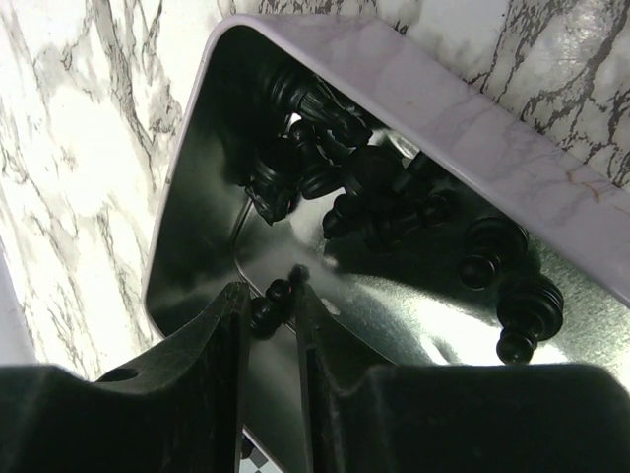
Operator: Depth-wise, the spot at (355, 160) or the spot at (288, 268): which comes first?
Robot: spot at (355, 160)
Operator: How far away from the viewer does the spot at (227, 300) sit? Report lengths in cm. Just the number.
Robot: 12.5
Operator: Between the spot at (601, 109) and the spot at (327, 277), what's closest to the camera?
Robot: spot at (601, 109)
